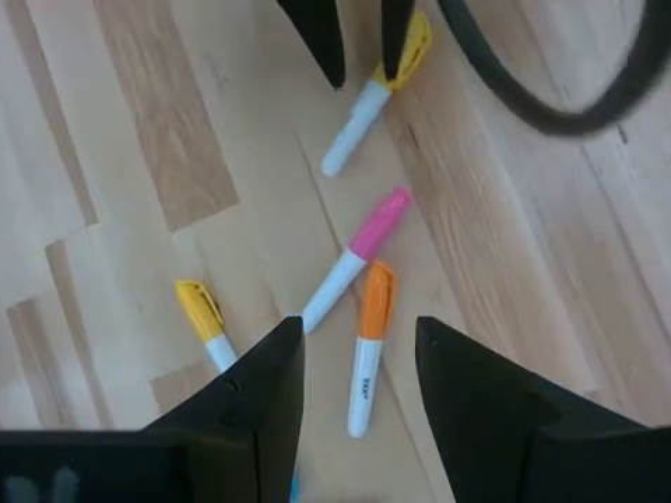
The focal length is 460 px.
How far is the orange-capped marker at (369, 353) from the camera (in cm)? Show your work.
Physical size ≈ 8.7 cm
Edges: (356, 437), (384, 263)
Apparent size = √((384 − 356)² + (437 − 263)²) = 176 px
Distance from the camera = focal length × physical size ÷ apparent size = 460 × 8.7 ÷ 176 = 22.7 cm
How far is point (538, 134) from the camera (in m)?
0.21
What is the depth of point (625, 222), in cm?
20.0
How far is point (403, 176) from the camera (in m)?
0.23
